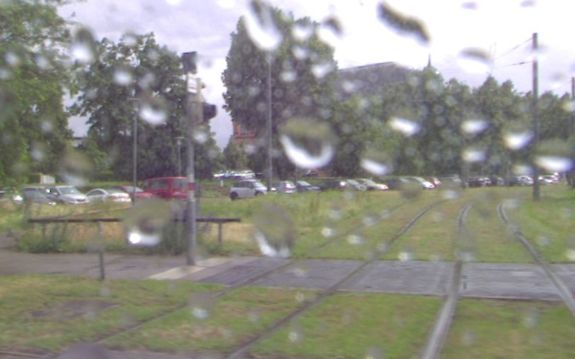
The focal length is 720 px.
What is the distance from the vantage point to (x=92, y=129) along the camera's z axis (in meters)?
74.7

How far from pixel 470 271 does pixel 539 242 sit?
6.42 metres

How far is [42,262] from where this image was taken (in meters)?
13.6

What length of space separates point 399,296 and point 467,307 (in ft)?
3.93

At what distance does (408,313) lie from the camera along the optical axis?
8689 millimetres

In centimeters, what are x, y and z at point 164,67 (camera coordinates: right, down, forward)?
(-1261, -1088, 7253)

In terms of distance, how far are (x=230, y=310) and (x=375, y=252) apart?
7.79m

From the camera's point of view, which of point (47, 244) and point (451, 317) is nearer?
point (451, 317)

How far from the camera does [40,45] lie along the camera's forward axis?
29.8 meters

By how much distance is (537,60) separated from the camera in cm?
4064

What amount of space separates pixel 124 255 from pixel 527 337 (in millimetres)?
10132

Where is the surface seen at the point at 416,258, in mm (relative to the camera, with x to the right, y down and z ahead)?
(2497, 1507, 14537)

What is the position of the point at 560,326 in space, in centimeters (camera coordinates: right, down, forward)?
(282, 148, 788)

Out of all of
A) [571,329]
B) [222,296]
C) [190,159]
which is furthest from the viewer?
[190,159]

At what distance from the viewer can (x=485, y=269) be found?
43.0 feet

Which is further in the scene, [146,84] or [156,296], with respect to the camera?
[146,84]

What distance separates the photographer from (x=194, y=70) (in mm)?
13346

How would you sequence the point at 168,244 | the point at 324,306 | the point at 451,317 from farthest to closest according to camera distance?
the point at 168,244, the point at 324,306, the point at 451,317

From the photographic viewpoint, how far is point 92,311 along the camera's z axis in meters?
8.28

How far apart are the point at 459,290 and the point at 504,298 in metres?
0.80

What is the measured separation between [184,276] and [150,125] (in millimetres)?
60227

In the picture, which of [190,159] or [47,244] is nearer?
[47,244]

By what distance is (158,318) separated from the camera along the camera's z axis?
26.3 ft
